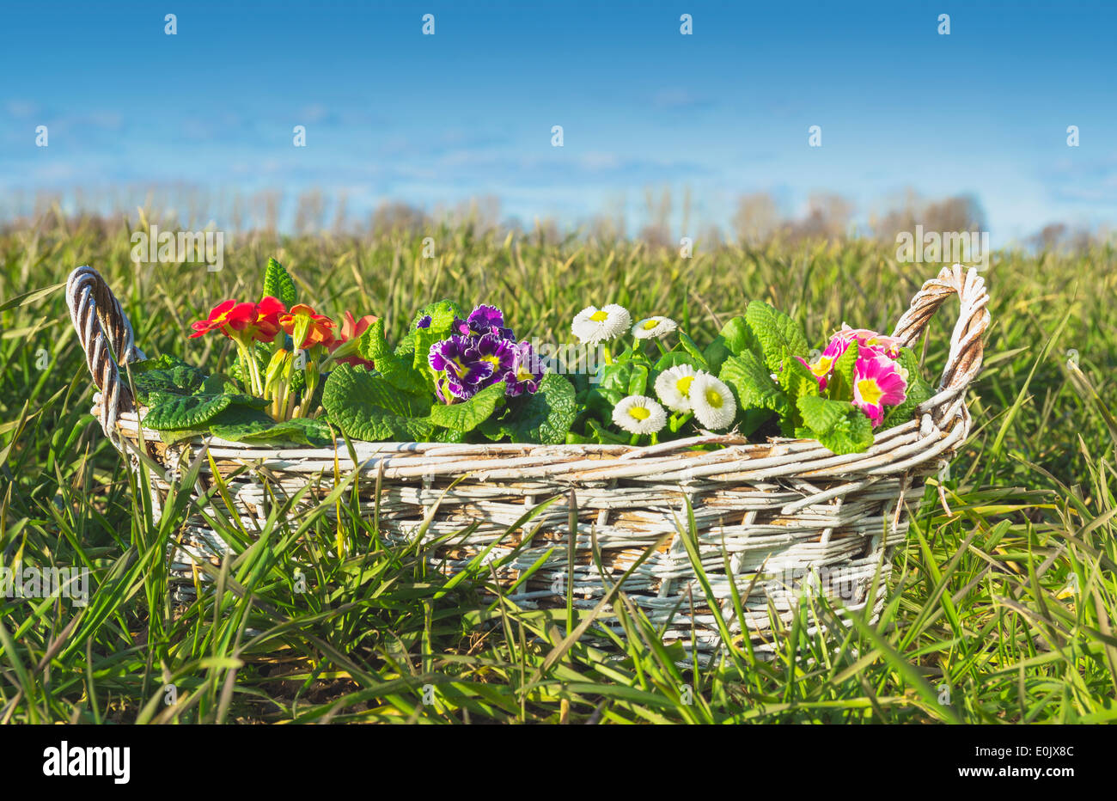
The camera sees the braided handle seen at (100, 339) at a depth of 23.9 in.
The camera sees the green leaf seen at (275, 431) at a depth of 23.9 in.
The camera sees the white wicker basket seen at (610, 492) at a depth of 22.6 in.
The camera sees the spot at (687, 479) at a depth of 22.3 in.
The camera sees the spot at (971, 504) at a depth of 28.1 in.
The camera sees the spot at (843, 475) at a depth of 22.8 in.
